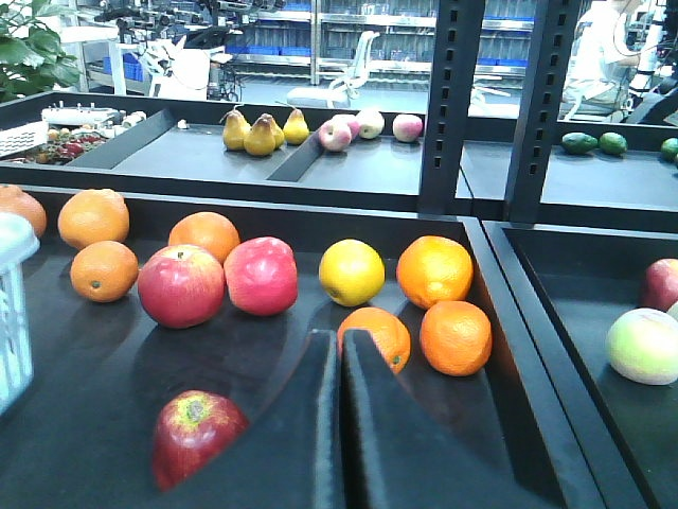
Measured left/right from the fingertips, the basket at pixel 19,244 sits 261 mm to the left.
Along the gripper's pointing direction, the basket at pixel 19,244 lies ahead of the fingertips by 306 mm.
